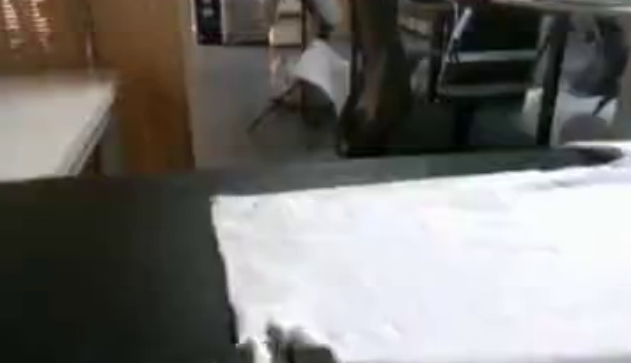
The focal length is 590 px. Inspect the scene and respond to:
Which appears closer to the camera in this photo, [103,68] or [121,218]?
[121,218]

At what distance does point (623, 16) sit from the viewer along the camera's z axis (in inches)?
61.95

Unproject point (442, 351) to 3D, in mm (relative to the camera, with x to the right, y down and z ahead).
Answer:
(64, 87, 302)

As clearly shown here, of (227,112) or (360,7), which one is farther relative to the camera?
(227,112)

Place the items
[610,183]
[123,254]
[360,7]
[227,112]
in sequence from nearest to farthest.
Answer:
[123,254] < [610,183] < [360,7] < [227,112]

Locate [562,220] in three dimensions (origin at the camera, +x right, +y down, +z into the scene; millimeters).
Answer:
(182, 30, 455)

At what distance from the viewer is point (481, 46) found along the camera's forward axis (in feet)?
13.03

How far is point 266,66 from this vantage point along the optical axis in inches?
209.15

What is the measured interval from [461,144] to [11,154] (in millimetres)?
1161

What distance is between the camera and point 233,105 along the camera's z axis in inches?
161.70

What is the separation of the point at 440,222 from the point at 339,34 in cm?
361.1

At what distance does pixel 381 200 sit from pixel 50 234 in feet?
0.86

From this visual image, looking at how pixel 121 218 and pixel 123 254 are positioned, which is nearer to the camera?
pixel 123 254

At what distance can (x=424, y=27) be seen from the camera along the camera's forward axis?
2490 mm

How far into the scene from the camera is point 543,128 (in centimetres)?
248.6

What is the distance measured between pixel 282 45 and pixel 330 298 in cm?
586.8

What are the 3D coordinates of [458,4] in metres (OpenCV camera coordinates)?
(0.501, -0.630, 2.209)

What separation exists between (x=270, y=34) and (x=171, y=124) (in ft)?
17.10

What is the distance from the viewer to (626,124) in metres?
1.80

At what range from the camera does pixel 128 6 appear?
1046 millimetres

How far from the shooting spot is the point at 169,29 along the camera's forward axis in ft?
3.14

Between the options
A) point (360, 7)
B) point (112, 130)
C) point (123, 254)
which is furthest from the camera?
point (360, 7)

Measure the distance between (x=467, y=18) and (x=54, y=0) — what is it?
1.50 metres
